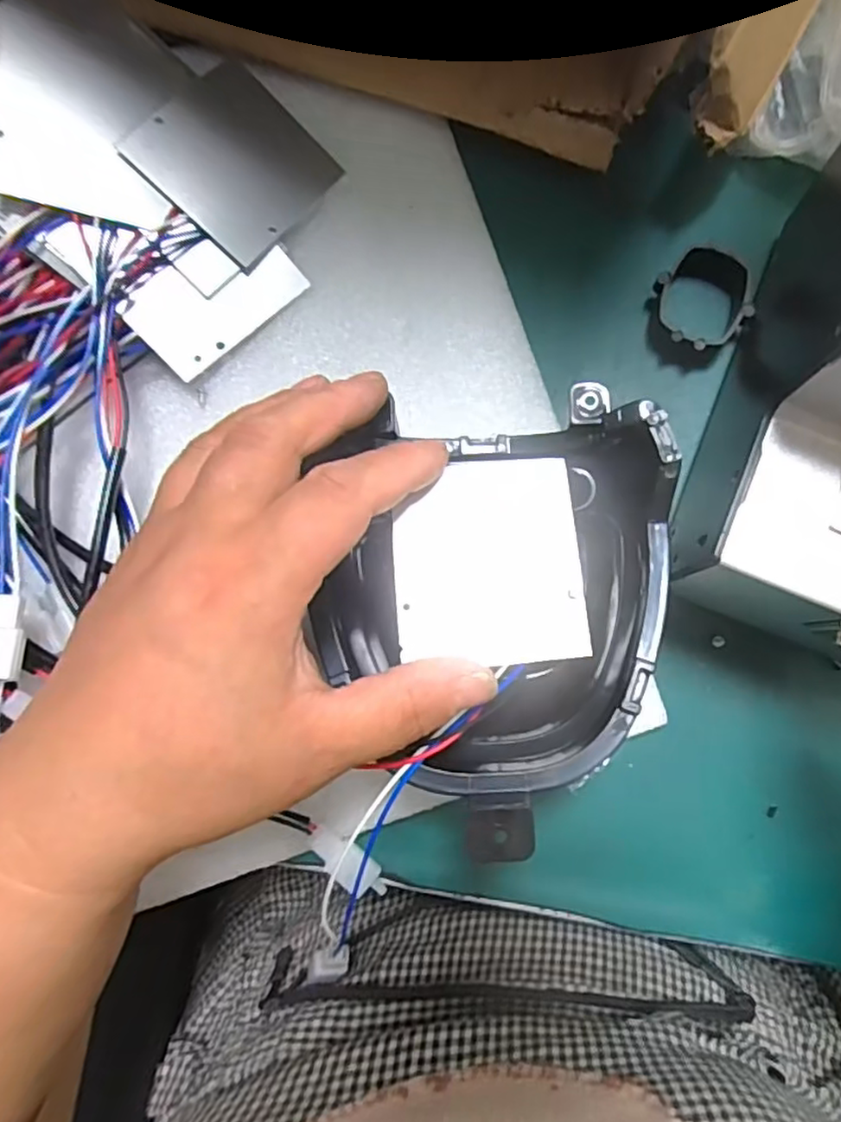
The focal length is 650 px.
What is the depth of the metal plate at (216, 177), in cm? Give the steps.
Opposite edges: (171, 98), (299, 226)
Real size ≈ 7.5 cm
Size in pixels = sqrt((299 - 171)^2 + (226 - 98)^2) = 181 px
Depth = focal length * real size / size in pixels = 650 * 7.5 / 181 = 26.9 cm
